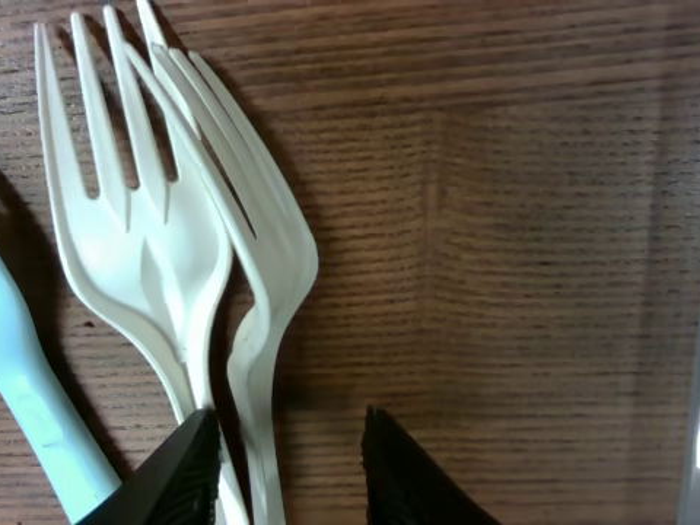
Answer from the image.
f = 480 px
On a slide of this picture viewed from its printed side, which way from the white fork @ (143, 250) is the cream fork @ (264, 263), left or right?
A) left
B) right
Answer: B
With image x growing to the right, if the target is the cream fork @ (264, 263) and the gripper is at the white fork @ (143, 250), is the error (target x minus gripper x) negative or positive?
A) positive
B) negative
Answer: A
